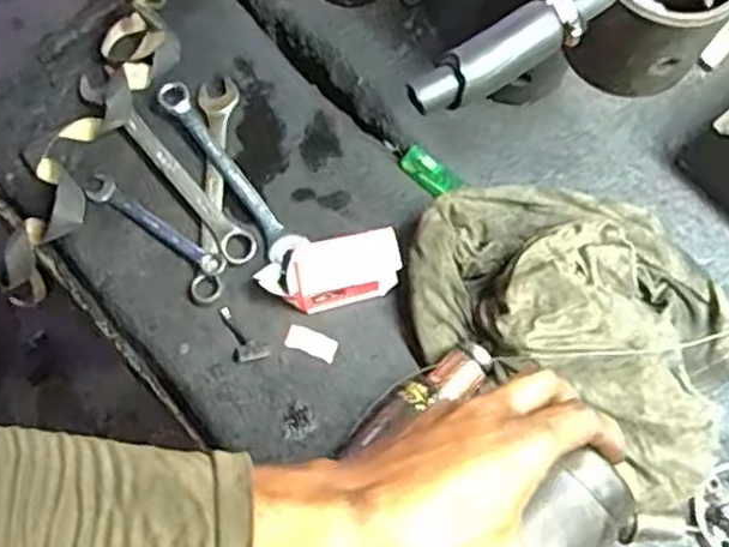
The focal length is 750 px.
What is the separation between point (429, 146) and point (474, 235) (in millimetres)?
117

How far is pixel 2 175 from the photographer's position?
0.638 m

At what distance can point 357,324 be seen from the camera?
24.09 inches

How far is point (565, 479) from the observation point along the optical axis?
38.2 centimetres

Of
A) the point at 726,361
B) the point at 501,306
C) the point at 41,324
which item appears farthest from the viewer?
the point at 41,324

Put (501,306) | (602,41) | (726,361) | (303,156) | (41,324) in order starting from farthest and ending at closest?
(41,324) > (303,156) > (726,361) > (501,306) > (602,41)

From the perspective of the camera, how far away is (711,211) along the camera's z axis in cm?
64.5

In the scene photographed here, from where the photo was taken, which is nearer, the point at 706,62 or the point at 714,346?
the point at 714,346

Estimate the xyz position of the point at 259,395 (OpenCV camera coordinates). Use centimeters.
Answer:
(-8.4, 9.7, 59.6)

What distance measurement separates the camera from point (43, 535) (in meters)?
0.295

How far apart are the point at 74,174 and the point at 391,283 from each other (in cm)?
29.8

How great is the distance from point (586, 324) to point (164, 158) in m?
0.372

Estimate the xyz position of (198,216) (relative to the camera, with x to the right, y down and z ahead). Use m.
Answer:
(-0.141, -0.048, 0.630)

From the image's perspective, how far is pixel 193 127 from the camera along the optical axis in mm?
652

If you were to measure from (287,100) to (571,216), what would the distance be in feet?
0.892

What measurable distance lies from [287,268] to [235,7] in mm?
278

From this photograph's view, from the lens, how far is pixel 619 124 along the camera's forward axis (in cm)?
66.4

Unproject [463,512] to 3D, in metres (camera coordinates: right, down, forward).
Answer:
(0.042, 0.102, 0.323)

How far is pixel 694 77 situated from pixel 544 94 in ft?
0.443

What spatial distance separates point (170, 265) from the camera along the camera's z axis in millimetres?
625

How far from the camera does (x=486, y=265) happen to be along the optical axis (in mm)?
585

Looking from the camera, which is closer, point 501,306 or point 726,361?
point 501,306

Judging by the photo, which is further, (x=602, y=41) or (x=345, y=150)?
(x=345, y=150)
